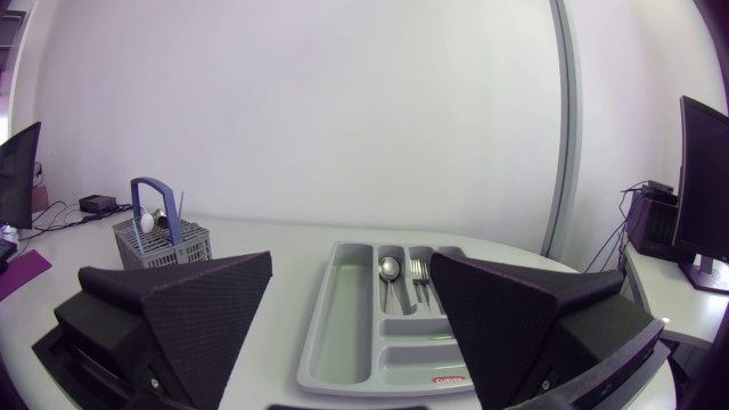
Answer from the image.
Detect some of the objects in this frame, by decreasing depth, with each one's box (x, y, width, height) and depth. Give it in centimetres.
- metal spoon: [378, 257, 25, 58]; 51.3 cm
- metal fork: [410, 260, 19, 50]; 50.3 cm
- metal fork: [419, 262, 23, 52]; 41.0 cm
- gray cutlery tray: [296, 243, 177, 153]; 31.6 cm

